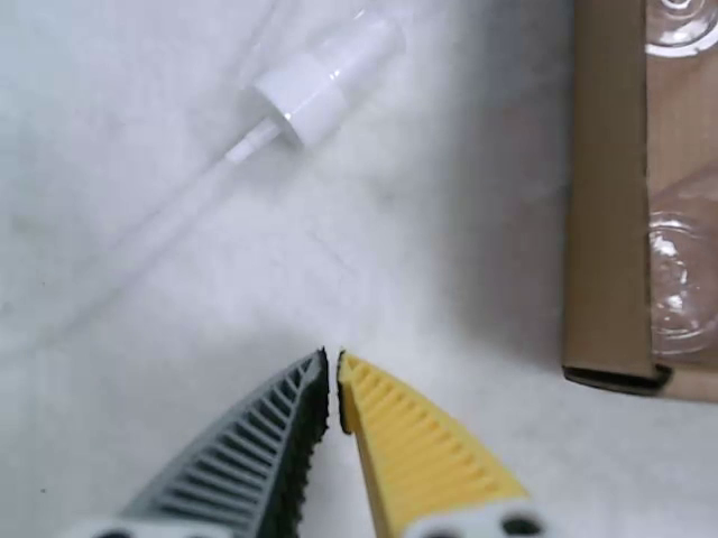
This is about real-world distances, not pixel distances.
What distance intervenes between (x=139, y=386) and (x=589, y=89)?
152 millimetres

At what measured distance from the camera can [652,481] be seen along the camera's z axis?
0.135 m

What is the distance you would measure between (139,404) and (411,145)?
0.111 m

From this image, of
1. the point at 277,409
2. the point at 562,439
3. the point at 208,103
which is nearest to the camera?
the point at 277,409

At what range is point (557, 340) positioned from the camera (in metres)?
0.142

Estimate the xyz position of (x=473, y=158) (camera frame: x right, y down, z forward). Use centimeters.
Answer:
(3.4, -3.4, 15.3)

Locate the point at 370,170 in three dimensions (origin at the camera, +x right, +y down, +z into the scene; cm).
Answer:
(0.3, -3.0, 15.4)

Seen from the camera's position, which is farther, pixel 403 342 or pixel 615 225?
pixel 403 342

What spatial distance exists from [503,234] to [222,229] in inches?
3.30

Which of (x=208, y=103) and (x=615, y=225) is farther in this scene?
(x=208, y=103)

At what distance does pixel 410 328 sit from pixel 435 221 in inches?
1.29

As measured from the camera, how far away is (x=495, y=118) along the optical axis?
154mm

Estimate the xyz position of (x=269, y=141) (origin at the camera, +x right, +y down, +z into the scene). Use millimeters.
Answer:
(-28, -40, 158)

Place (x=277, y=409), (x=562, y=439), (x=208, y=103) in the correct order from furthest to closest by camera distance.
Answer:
(x=208, y=103) → (x=562, y=439) → (x=277, y=409)

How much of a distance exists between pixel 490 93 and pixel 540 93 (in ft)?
0.048

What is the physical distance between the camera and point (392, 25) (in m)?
0.161

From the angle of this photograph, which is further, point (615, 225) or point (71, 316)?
point (71, 316)

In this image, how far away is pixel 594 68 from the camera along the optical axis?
13.6 cm

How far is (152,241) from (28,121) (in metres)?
0.059

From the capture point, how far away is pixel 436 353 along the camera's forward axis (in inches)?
5.67

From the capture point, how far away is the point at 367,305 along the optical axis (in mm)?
148

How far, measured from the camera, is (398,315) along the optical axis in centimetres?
14.7

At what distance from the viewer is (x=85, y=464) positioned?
14.5 cm
